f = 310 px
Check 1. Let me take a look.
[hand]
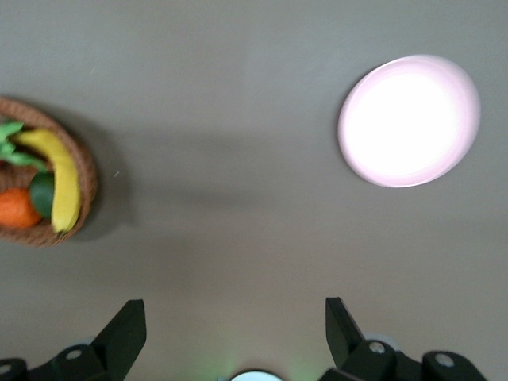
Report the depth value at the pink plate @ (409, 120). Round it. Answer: 0.48 m
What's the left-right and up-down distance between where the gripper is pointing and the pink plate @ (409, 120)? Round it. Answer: 0.26 m to the right / 0.13 m up
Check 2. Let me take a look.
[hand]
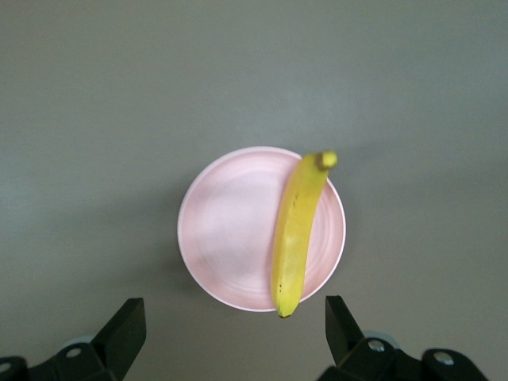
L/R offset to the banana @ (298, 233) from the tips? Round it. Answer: 0.06 m to the right
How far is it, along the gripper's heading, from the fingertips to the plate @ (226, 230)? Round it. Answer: 0.22 m
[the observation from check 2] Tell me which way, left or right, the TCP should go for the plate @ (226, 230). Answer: left
